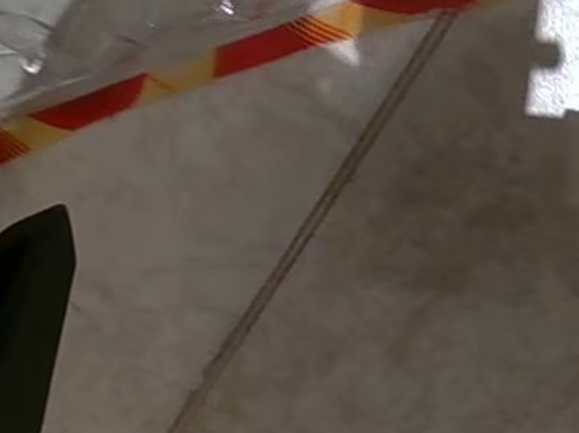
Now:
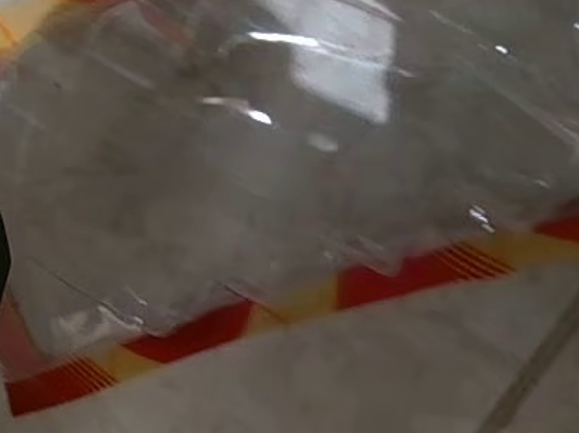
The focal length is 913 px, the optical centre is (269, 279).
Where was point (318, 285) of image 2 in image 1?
[199, 57]
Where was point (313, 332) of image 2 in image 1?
[193, 102]
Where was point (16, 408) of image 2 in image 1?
out of view
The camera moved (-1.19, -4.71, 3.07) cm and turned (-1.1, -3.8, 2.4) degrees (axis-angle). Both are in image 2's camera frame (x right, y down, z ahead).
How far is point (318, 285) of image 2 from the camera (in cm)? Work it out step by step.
Same point in image 1: (199, 57)
Lens distortion: small
Corrected for the turn = (199, 57) rotated by (1.1, 3.8, -2.4) degrees = (250, 41)
Parallax in y = 41 - 285 = -244 px
Pixels from centre = 41 - 279 = -238 px
Depth = (focal length * move down - pixels from centre * move ahead) / parallax = (913 * (-4.71) - (-238) * 3.07) / (-244) = (-4300.23 - (-730.66)) / (-244) = -3569.57 / (-244) = 14.6 cm
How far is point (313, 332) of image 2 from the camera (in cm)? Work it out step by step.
Same point in image 1: (193, 102)
Lens distortion: small
Corrected for the turn = (193, 102) rotated by (1.1, 3.8, -2.4) degrees = (246, 86)
Parallax in y = 86 - 332 = -246 px
Pixels from centre = 86 - 279 = -193 px
Depth = (focal length * move down - pixels from centre * move ahead) / parallax = (913 * (-4.71) - (-193) * 3.07) / (-246) = (-4300.23 - (-592.51)) / (-246) = -3707.72 / (-246) = 15.1 cm
